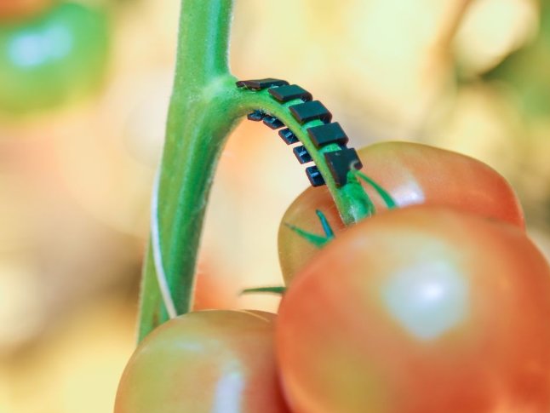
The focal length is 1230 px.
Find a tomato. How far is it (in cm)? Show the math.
Position in the image: (405, 188)
Endpoints: (283, 220), (497, 173)
Apparent size = √((497 − 283)² + (220 − 173)²) = 219 px
True size ≈ 5.4 cm
Depth = focal length × true size ÷ apparent size = 1230 × 5.4 ÷ 219 = 30.3 cm
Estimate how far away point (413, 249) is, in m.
0.251
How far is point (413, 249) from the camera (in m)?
0.251
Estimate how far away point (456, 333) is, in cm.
24.6
